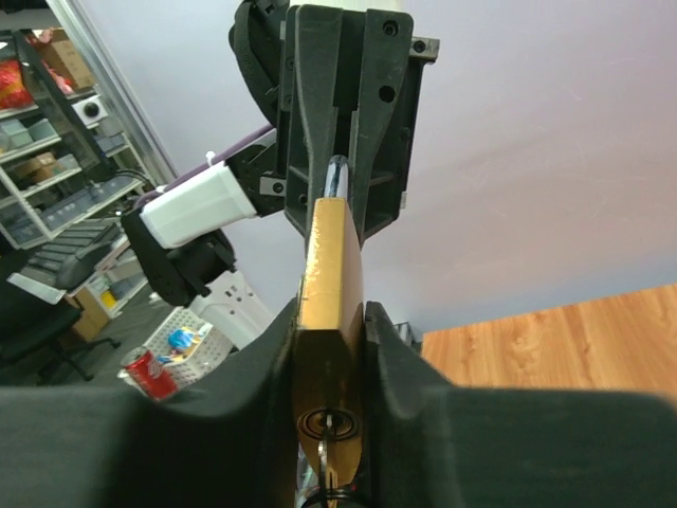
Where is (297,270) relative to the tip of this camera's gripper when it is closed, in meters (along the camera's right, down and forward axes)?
(-0.077, 0.013, 0.730)

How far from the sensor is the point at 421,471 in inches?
1.34

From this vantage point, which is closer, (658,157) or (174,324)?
(658,157)

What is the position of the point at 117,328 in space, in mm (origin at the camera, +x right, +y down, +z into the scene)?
(-1833, 622, 3850)

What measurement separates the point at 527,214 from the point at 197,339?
80.9 centimetres

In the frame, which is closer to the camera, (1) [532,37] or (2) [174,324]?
(1) [532,37]

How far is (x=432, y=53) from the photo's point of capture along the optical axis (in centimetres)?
22.5

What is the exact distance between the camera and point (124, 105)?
76.5cm

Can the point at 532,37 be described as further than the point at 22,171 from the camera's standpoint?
No

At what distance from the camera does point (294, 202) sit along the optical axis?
9.43 inches

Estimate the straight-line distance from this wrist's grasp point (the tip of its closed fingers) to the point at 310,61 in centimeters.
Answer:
12.1

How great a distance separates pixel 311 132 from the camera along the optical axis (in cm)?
19.6

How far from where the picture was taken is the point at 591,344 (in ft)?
2.136

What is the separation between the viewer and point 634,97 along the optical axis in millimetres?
615

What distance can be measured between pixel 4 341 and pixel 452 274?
358.0 cm

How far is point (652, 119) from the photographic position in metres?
0.623

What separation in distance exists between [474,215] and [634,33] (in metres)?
0.328

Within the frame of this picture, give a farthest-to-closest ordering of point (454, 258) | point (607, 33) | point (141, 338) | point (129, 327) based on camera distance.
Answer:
point (129, 327) > point (141, 338) > point (454, 258) > point (607, 33)

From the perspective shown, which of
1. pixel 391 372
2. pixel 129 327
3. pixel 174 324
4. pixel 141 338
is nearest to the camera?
pixel 391 372

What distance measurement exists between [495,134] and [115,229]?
64.3cm

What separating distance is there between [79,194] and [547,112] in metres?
4.501

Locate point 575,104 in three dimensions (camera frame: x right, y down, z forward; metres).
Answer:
(0.341, -0.215, 0.636)

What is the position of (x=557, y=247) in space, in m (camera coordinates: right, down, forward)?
(0.366, -0.011, 0.743)

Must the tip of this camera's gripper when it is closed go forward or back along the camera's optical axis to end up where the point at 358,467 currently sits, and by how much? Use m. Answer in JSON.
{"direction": "back", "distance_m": 0.042}

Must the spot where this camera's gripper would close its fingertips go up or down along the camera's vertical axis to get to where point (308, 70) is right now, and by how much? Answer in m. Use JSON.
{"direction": "up", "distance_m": 0.102}

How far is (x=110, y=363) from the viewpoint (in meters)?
3.266

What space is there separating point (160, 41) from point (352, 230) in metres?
0.719
